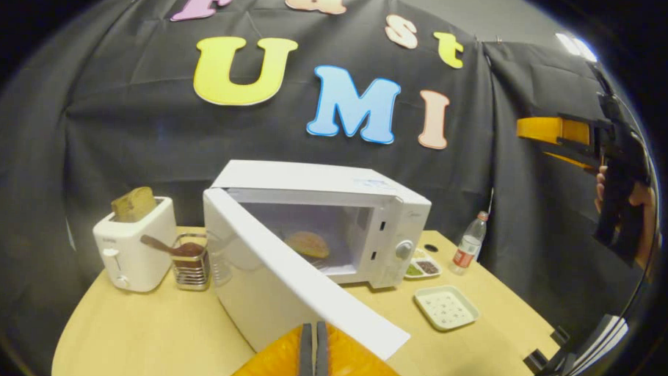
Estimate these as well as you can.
The point at 330,122 has a depth from the camera of 82 centimetres.
The picture puts the point at 169,280 at a depth of 42 centimetres.
The straight-line distance between the point at 169,280 and the point at 189,67 is 72 centimetres.
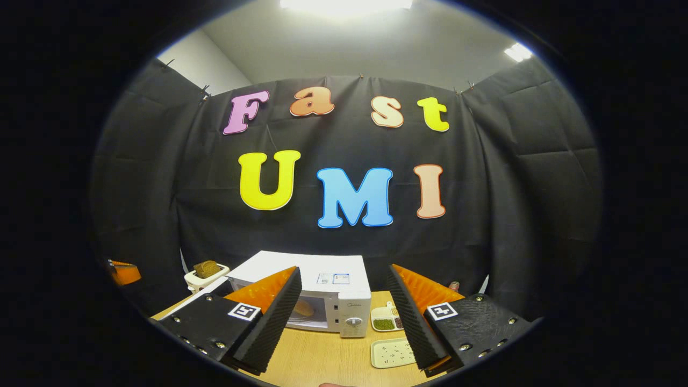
The point at 338,288 has a depth from the camera of 37 centimetres.
The picture puts the point at 445,233 at a depth of 76 centimetres.
The straight-line distance between the point at 409,317 and the point at 445,233 is 85 centimetres.
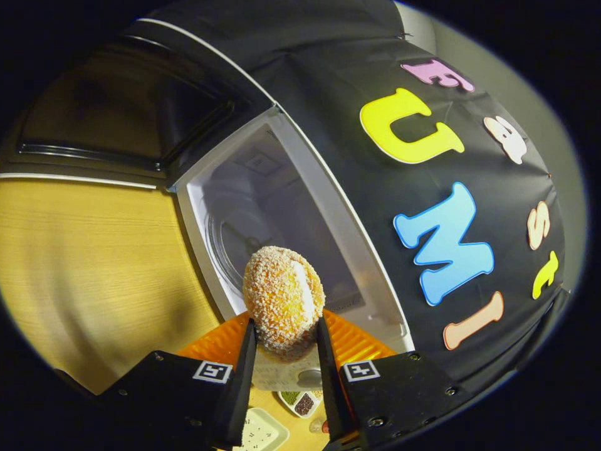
The point at 437,181 has a depth from the camera of 50 centimetres.
The picture puts the point at 370,233 at a depth of 56 centimetres.
The straight-line distance between the point at 127,193 and the point at 437,181 is 74 centimetres.
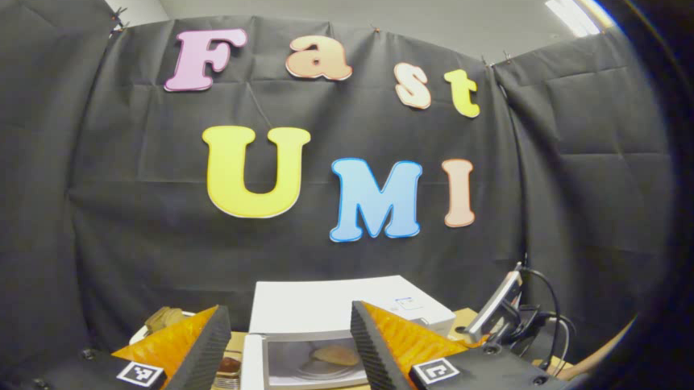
The point at 170,134 has a depth from the camera of 66 centimetres.
The picture puts the point at 176,55 at a depth of 70 centimetres.
The straight-line distance between the point at 172,108 and the point at 377,299 is 90 centimetres.
